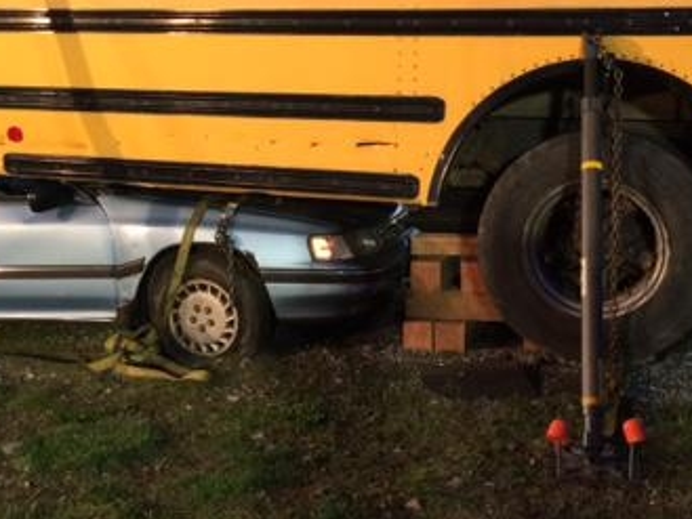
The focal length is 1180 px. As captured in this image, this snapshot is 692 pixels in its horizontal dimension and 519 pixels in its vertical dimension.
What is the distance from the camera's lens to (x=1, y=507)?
420 cm

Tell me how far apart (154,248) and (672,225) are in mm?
2495

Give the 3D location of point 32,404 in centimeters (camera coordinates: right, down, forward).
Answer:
(-139, 64, 523)

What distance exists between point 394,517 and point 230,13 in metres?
2.36

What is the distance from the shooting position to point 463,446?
4635 mm

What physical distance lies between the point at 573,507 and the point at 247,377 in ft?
6.41

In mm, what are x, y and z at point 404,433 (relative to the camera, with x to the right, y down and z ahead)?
(237, 704, 4803)

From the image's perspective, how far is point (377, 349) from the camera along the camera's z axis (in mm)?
5981

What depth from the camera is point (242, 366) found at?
5.67m

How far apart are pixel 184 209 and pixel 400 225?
4.02ft

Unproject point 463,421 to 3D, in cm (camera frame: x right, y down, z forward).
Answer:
(48, 67, 490)

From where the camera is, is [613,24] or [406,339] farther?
[406,339]

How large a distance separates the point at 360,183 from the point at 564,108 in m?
1.01

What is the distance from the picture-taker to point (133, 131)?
214 inches

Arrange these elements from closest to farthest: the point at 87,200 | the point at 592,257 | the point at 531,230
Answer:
the point at 592,257
the point at 531,230
the point at 87,200

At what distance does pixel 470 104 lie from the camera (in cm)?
493

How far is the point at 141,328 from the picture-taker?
19.6 ft

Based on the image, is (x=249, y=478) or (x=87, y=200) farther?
(x=87, y=200)

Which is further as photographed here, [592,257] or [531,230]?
[531,230]

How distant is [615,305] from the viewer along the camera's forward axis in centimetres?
504

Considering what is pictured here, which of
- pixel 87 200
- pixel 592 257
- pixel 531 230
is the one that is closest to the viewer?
pixel 592 257

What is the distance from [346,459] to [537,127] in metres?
1.88

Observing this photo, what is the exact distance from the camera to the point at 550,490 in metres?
4.19
